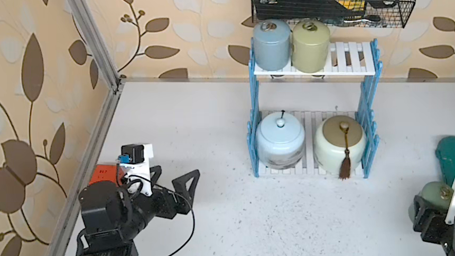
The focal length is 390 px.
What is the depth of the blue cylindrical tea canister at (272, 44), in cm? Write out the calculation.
Real span ≈ 12.0 cm
Edge pixels: (272, 18), (272, 71)
Span in pixels = 71 − 18 = 53 px
Depth = focal length × real span ÷ span in pixels = 390 × 12.0 ÷ 53 = 88.3 cm
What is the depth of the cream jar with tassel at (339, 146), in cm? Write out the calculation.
Real span ≈ 16.2 cm
Edge pixels: (339, 114), (339, 179)
Span in pixels = 179 − 114 = 65 px
Depth = focal length × real span ÷ span in pixels = 390 × 16.2 ÷ 65 = 97.2 cm
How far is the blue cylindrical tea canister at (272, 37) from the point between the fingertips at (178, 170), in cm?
33.3
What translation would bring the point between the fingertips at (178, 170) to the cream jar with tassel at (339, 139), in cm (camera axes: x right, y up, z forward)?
34.9, 5.5, 15.2
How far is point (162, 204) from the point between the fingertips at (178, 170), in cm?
10.7
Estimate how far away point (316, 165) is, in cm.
101.2
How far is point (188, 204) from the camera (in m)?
0.708
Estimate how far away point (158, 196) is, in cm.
68.0
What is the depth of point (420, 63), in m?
1.205
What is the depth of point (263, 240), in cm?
91.0
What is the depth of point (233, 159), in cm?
104.4
